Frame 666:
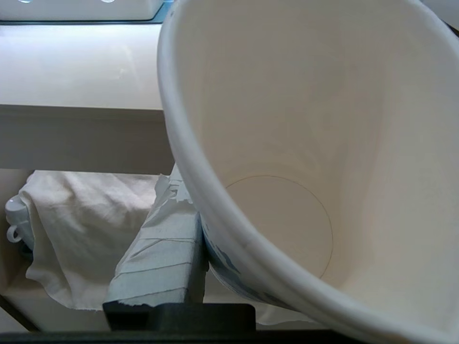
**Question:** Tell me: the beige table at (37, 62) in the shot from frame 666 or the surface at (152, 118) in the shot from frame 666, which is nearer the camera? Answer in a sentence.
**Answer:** It's the surface at (152, 118) in the shot from frame 666.

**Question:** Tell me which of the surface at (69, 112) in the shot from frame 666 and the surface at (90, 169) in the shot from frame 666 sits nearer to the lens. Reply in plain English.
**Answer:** The surface at (69, 112) in the shot from frame 666, by the look of it.

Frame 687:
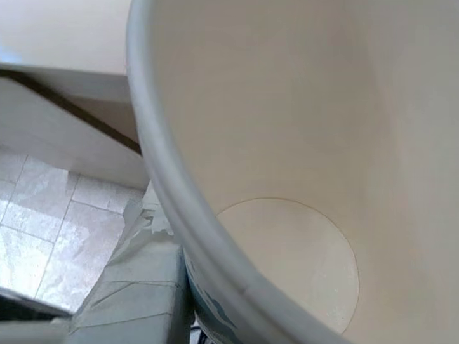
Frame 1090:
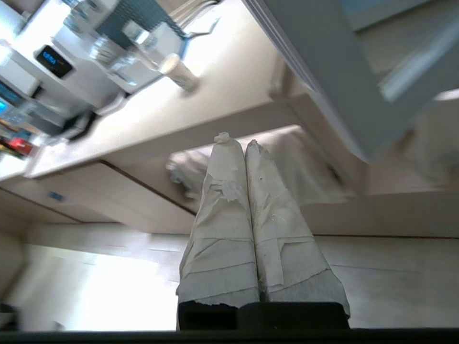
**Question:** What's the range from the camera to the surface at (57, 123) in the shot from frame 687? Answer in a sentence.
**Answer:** I'd estimate 75.2 centimetres.

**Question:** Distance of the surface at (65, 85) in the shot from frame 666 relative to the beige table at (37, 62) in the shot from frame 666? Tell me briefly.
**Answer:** Best guess: 9.9 centimetres.

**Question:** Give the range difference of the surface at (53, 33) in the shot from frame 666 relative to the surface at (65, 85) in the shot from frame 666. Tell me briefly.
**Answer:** Around 15.0 centimetres, I think.

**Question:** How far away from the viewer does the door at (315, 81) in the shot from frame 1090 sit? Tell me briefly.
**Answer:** Close to 33.6 centimetres.

